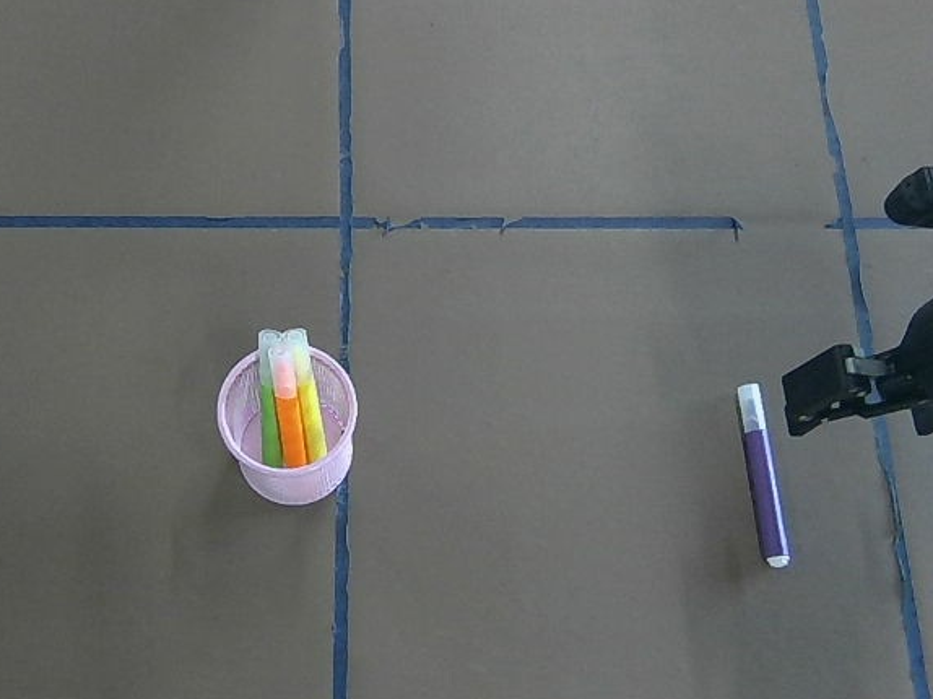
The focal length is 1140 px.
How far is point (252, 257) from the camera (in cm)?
88.7
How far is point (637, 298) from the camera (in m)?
0.879
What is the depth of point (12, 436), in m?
0.833
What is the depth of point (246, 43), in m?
0.960
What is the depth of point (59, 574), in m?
0.797
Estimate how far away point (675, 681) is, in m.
0.775
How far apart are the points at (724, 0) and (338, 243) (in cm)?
40.3
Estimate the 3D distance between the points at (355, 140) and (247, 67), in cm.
11.2
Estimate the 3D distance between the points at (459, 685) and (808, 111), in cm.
54.8
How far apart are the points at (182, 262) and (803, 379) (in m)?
0.465
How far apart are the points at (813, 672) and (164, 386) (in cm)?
50.2
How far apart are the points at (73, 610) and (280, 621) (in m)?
0.144
